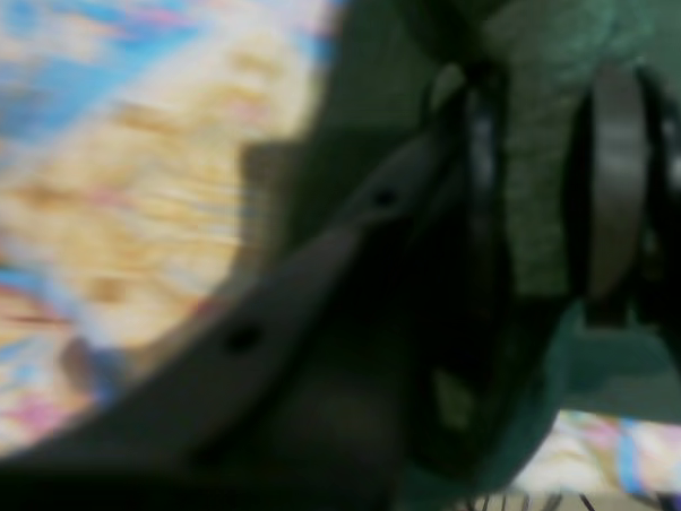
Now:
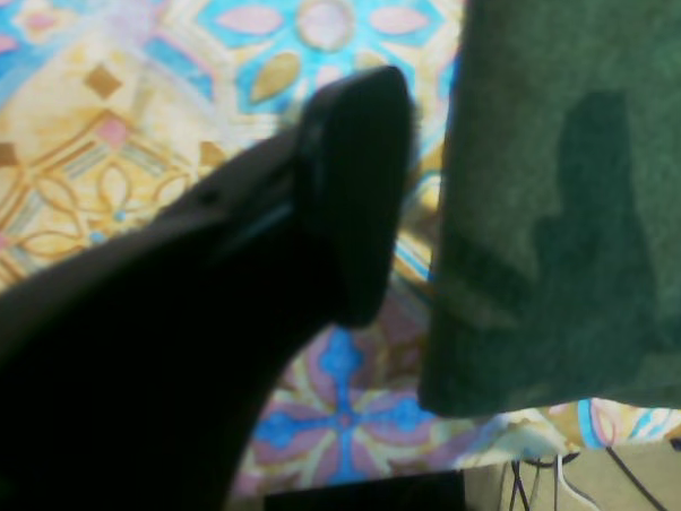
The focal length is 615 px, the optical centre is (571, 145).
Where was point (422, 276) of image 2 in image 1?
hidden
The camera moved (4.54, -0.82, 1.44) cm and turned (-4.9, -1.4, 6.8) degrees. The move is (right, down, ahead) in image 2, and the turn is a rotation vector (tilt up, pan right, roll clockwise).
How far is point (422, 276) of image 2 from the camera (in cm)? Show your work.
Same point in image 1: hidden, so can't triangulate
Depth ≈ 20.3 cm
